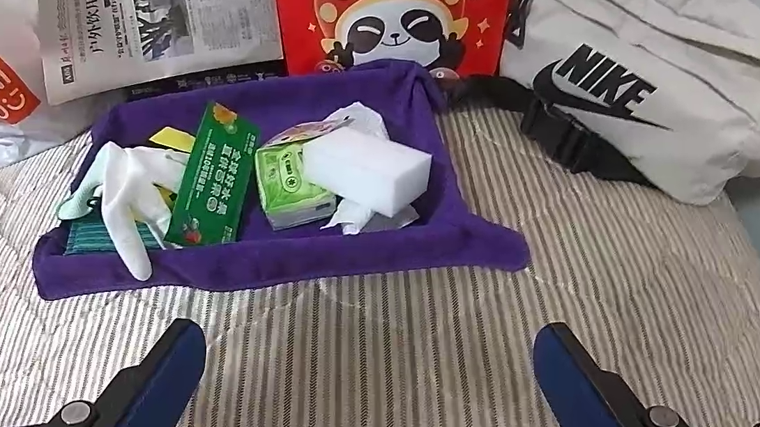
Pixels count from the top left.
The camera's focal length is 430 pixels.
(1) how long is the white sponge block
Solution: 3.6 inches
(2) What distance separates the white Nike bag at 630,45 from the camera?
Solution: 12.4 inches
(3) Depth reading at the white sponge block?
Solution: 11.0 inches
